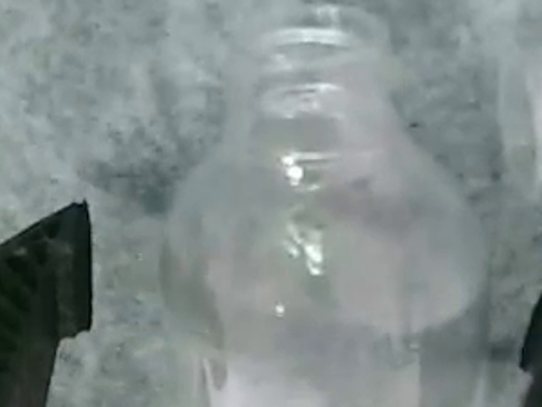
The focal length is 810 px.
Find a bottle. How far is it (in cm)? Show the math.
Position in the image: (324, 263)
Opposite edges: (163, 270), (486, 270)
Size in the image = 486 - 163 = 323 px
Real size ≈ 5.0 cm
Distance = focal length × real size / size in the image = 810 × 5.0 / 323 = 12.5 cm
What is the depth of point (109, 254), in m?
0.129
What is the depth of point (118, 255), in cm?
12.9
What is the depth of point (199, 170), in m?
0.122
